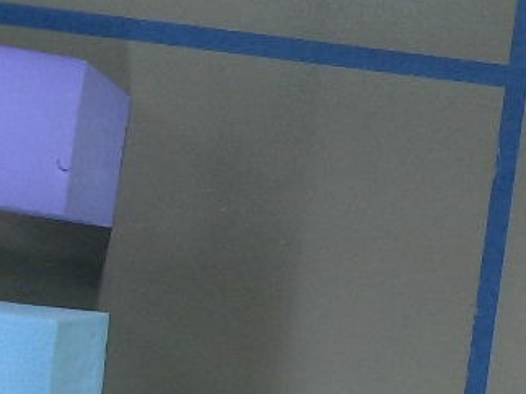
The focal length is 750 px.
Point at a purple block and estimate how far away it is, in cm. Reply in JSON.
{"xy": [17, 129], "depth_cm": 28.1}
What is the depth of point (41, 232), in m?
0.346
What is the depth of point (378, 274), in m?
0.348
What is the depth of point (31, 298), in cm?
34.6
